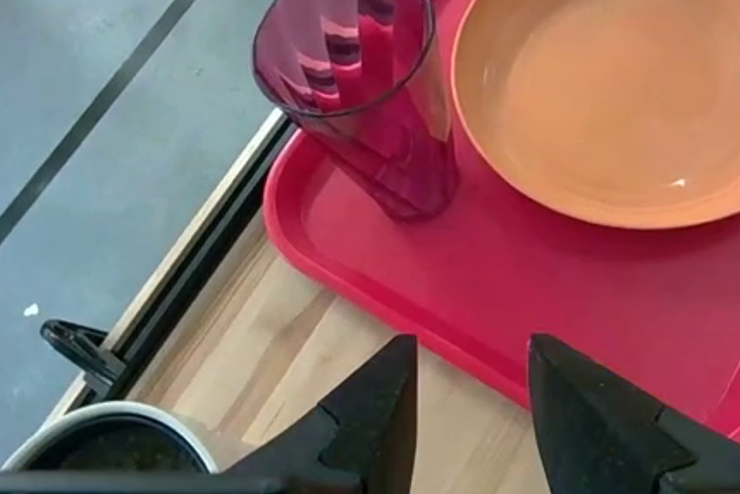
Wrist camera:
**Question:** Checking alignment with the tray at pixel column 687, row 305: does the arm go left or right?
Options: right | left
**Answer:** right

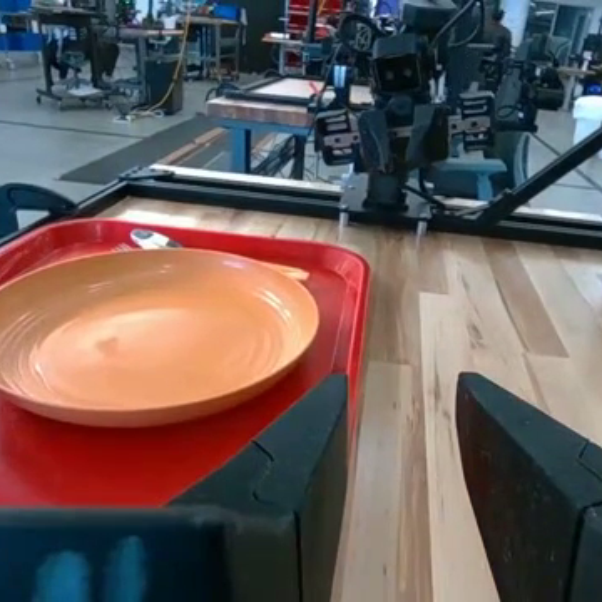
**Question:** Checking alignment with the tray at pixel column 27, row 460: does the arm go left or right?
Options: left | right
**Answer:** left

